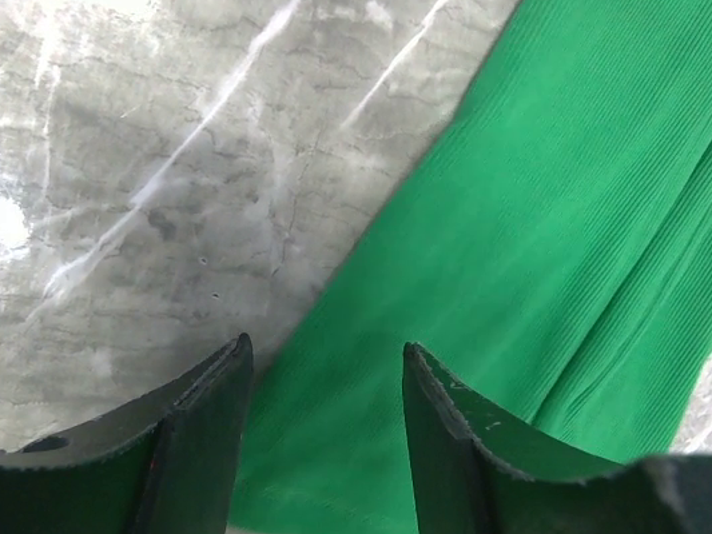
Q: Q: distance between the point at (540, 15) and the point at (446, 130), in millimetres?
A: approx 44 mm
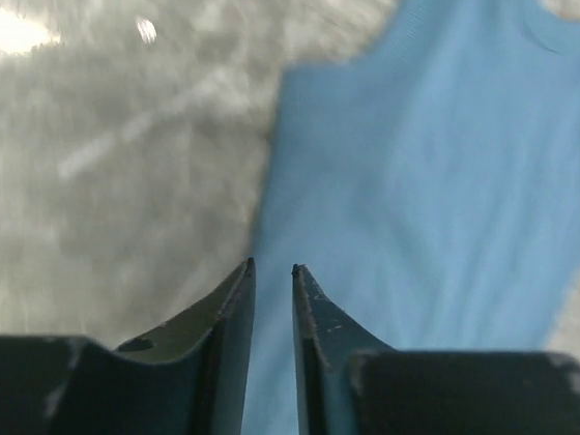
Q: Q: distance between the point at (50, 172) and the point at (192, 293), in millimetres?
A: approx 85 mm
